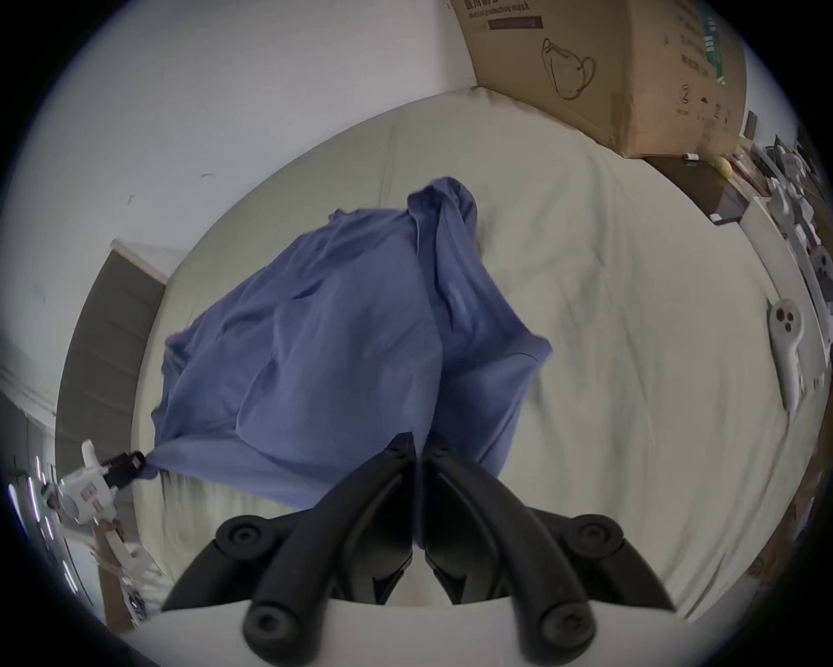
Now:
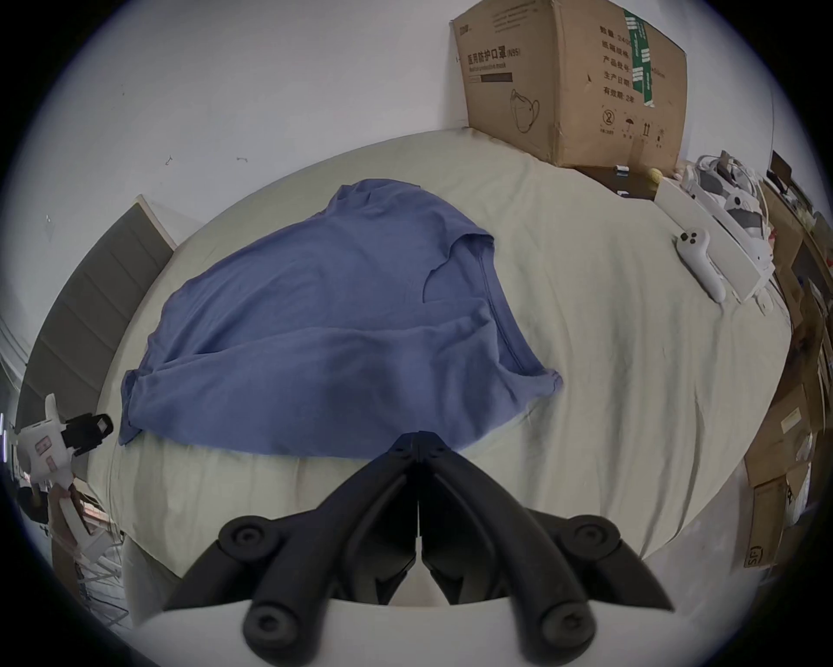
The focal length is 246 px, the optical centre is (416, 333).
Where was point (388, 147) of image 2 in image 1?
[380, 128]
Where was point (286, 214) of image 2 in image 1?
[259, 264]
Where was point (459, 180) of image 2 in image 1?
[503, 200]
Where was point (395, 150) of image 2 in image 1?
[390, 133]
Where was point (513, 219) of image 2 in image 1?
[609, 315]
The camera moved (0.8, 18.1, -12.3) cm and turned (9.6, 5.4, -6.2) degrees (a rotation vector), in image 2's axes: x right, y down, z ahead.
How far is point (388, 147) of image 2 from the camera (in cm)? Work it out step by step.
Same point in image 1: (380, 128)
Lens distortion: too large to triangulate
Depth ≈ 65.6 cm
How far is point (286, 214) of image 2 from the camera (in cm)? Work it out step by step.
Same point in image 1: (259, 264)
Lens distortion: too large to triangulate
Depth ≈ 46.3 cm
